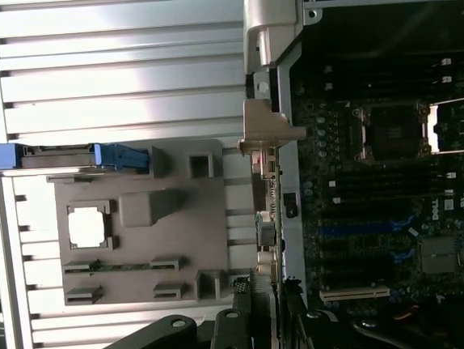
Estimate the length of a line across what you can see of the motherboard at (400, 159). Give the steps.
Actual size ≈ 30.1 cm
Endpoints: (398, 63), (403, 303)
Apparent size = √((403 − 398)² + (303 − 63)²) = 240 px
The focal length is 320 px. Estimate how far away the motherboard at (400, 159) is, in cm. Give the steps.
Distance = focal length × actual size / apparent size = 320 × 30.1 / 240 = 40.1 cm
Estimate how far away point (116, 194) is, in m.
0.411
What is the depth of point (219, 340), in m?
0.091
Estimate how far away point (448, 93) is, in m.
0.392
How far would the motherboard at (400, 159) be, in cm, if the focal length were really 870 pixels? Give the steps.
Distance = focal length × actual size / apparent size = 870 × 30.1 / 240 = 109.1 cm
